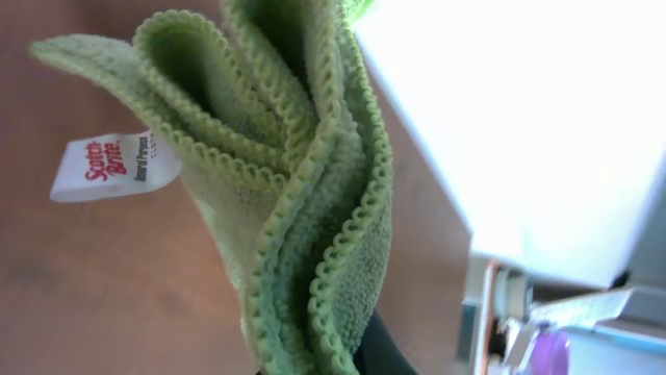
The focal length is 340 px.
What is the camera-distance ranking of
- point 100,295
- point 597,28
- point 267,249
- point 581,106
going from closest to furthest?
1. point 267,249
2. point 100,295
3. point 597,28
4. point 581,106

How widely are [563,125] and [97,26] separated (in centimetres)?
61.5

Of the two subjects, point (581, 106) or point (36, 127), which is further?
point (581, 106)

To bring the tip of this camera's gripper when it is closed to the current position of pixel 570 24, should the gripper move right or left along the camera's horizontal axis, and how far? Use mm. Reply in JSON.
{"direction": "right", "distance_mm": 276}

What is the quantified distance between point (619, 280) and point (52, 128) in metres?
1.53

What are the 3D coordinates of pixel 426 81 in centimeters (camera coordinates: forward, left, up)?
(50.7, -13.6, 15.9)

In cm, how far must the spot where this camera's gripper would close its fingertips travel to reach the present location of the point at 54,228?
17.5

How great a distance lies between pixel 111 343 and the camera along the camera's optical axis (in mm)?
207

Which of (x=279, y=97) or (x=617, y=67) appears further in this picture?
(x=617, y=67)

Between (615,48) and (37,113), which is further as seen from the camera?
(615,48)

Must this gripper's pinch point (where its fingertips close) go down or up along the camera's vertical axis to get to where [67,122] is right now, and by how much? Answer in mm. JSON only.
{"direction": "up", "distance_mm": 70}

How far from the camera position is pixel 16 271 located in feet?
0.56

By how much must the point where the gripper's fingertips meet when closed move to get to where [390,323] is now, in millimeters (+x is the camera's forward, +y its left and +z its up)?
(449, -90, -185)

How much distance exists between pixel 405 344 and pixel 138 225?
0.52 m

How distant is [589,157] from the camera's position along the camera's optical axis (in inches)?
23.72

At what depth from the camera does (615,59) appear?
42.2 cm

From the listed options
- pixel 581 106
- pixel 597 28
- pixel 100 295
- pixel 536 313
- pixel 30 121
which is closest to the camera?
pixel 30 121

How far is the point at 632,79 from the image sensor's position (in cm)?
44.5

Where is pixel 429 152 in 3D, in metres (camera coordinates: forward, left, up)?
(0.659, -0.182, 0.069)

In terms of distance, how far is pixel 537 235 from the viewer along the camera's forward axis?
3.156 ft

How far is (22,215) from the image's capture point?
170 millimetres

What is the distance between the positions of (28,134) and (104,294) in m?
0.10

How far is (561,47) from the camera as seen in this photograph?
419 mm

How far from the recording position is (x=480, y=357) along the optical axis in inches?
43.53

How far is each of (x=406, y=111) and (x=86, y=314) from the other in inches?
19.40

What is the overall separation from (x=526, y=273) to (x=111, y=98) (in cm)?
142.3

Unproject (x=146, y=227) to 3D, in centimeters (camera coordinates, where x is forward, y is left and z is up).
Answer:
(22.1, 12.5, -2.6)
